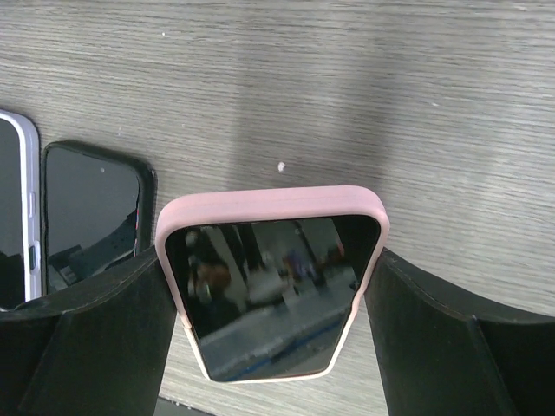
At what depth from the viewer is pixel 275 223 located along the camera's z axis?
0.338ft

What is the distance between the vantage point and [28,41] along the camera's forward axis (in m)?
0.20

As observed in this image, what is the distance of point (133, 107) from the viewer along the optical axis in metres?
0.20

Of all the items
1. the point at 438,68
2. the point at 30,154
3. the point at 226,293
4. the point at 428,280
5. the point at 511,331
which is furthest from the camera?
the point at 30,154

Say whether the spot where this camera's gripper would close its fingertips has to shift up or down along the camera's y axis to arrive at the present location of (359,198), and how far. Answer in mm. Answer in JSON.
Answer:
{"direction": "up", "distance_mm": 21}

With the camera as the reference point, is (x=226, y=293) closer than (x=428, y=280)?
No

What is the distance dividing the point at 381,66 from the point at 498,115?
0.192ft

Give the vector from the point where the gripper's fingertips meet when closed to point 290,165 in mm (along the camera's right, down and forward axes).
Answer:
(9, -41, 36)

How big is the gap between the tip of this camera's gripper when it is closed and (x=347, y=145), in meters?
0.07

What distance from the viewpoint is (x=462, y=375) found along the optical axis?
0.216ft

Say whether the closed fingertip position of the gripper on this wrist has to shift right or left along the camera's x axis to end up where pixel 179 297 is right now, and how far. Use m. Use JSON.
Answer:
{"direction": "left", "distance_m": 0.033}

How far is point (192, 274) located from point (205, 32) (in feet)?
0.43

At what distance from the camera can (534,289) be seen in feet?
0.56

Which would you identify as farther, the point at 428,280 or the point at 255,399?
the point at 255,399

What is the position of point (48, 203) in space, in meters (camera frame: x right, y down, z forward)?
(-0.149, -0.003, 0.218)

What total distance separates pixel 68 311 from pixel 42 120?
0.654 feet

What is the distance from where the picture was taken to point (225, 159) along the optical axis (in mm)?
193

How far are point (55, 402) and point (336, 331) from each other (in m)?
0.11

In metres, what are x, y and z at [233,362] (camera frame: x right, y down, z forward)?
(-0.021, 0.071, 0.155)

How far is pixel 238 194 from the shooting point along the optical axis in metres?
0.10

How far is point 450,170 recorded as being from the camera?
16.6cm

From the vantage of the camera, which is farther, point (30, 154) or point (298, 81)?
point (30, 154)

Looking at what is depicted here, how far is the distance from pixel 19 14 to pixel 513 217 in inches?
11.71

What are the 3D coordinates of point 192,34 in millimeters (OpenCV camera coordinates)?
(-46, -92, 179)

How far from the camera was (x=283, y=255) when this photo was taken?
11.3 centimetres

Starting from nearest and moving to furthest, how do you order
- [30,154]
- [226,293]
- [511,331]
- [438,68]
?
[511,331] → [226,293] → [438,68] → [30,154]

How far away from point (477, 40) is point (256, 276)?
0.14m
